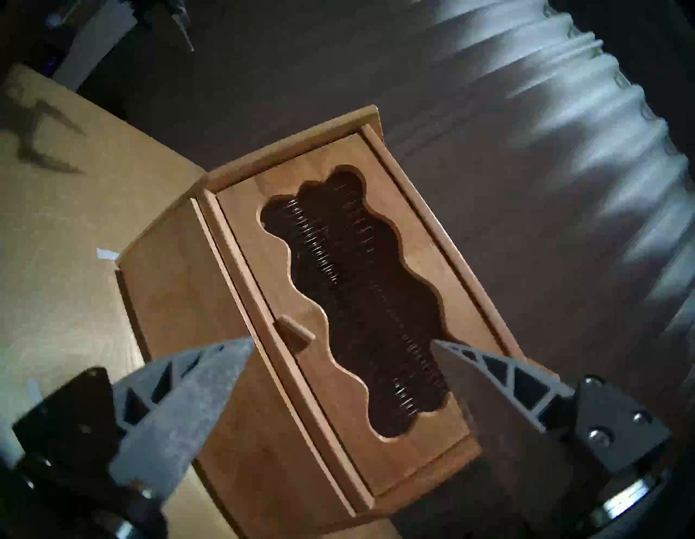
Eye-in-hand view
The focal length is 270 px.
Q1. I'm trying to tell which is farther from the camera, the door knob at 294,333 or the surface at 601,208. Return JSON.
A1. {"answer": "surface at 601,208"}

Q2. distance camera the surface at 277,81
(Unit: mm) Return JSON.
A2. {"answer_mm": 1321}

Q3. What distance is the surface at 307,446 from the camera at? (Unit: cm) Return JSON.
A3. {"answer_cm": 22.4}

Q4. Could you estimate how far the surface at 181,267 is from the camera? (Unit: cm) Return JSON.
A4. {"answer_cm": 27.5}

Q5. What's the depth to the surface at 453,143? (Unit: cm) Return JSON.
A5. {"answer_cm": 113.5}

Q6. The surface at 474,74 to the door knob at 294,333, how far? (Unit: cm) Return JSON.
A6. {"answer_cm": 150.7}

